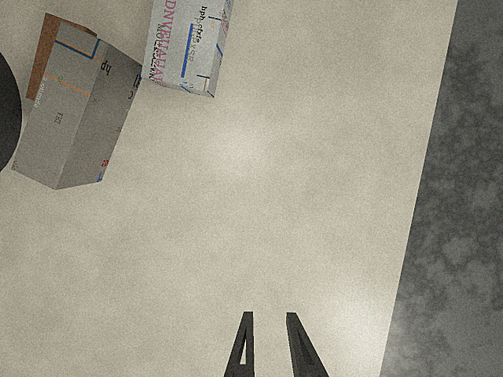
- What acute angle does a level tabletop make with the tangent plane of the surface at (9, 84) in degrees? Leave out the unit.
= 80
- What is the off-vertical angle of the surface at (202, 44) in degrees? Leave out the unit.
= 90
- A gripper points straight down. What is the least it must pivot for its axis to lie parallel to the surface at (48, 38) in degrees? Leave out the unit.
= 90
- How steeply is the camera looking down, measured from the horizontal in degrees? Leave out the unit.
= 82
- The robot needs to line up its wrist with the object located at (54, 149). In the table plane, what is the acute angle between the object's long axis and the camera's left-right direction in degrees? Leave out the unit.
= 65
